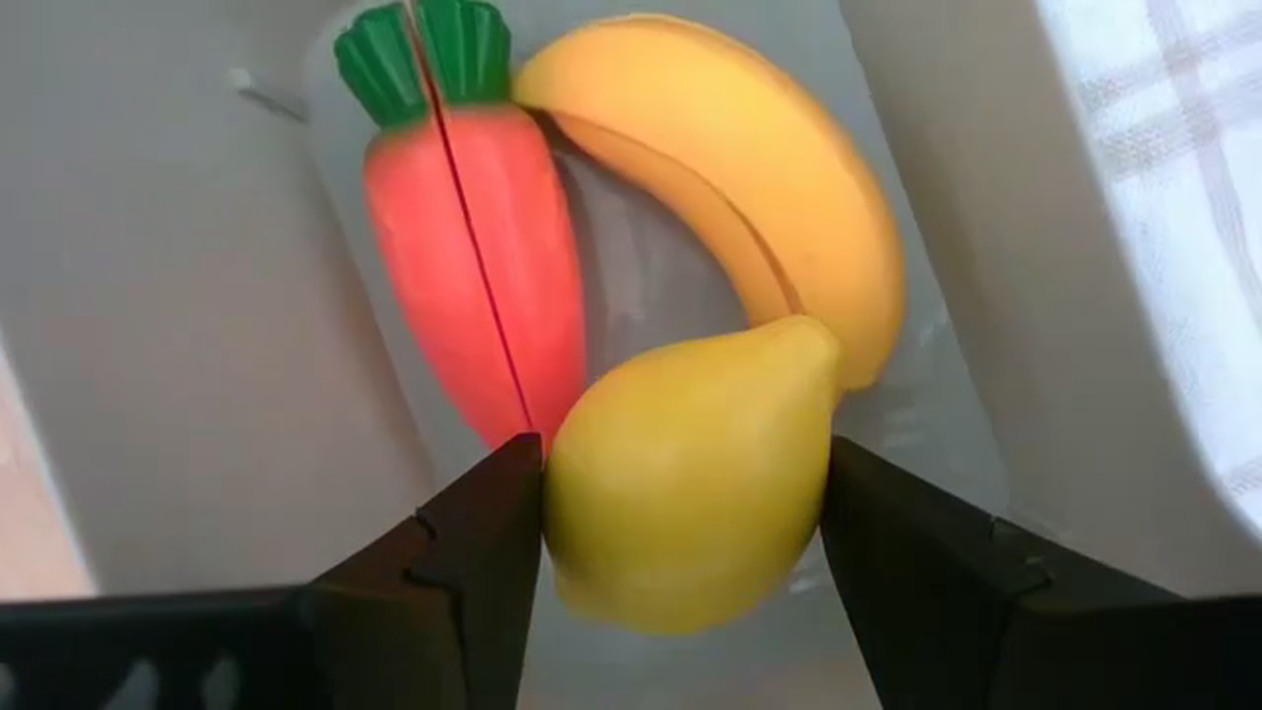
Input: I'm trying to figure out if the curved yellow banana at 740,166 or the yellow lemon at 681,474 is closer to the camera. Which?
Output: the yellow lemon
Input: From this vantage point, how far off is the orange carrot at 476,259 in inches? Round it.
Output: 4 inches
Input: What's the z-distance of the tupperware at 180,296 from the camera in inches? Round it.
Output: 4 inches
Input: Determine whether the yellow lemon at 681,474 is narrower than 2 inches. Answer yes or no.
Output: yes
